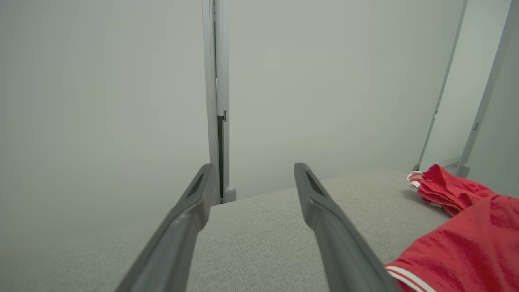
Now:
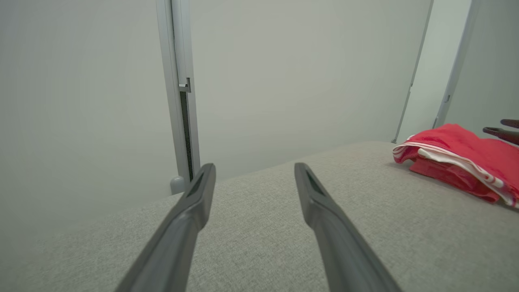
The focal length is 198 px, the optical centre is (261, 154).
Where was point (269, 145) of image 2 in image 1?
[289, 166]
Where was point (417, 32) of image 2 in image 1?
[443, 62]
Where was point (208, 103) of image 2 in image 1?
[239, 131]
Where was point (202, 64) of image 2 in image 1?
[236, 100]
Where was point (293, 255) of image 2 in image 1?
[290, 259]
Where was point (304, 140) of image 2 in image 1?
[323, 163]
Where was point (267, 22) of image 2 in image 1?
[292, 65]
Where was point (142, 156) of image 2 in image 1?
[184, 171]
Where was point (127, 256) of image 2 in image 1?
hidden
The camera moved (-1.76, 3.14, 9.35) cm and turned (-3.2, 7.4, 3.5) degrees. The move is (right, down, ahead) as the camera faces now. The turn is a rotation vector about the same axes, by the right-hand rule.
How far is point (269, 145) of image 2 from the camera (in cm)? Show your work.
Same point in image 1: (289, 166)
Lens distortion: small
Without the rotation = (289, 166) rotated by (3.2, -7.4, -3.5) degrees = (264, 154)
Shift in y = 154 - 145 = 9 px, too small to triangulate
Estimated depth ≈ 68.0 cm
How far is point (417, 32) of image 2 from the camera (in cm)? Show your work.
Same point in image 1: (443, 62)
Lens distortion: too large to triangulate
Estimated depth ≈ 93.7 cm
